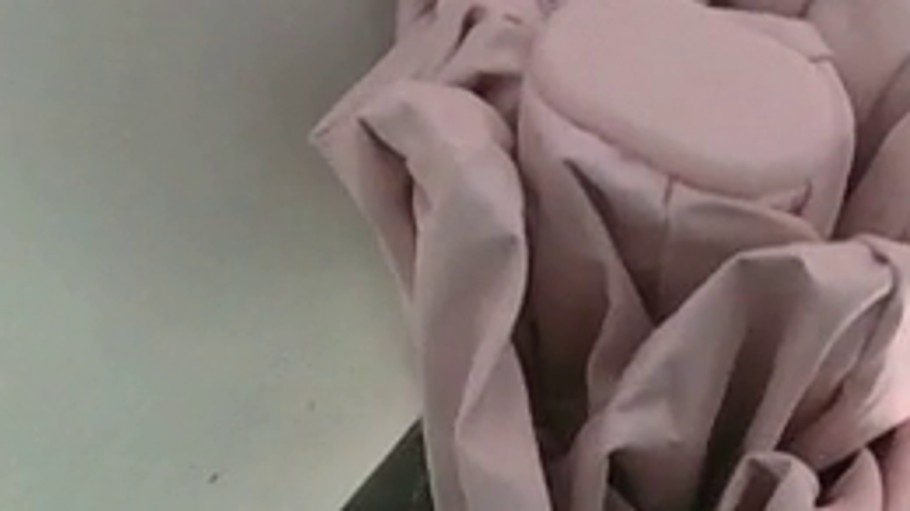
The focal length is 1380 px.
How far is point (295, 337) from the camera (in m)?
0.143
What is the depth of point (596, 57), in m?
0.115
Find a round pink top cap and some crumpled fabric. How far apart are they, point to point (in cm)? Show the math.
Round pink top cap: at (687, 117), depth ≈ 11.5 cm
Crumpled fabric: at (687, 449), depth ≈ 10.7 cm
Gap in the image plane ≈ 2.7 cm
Depth gap = 11.5 - 10.7 = 0.8 cm
Straight-line distance = √(gap in the image plane² + depth gap²) = √(2.7² + 0.8²) = 2.8 cm
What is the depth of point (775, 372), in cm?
10.9
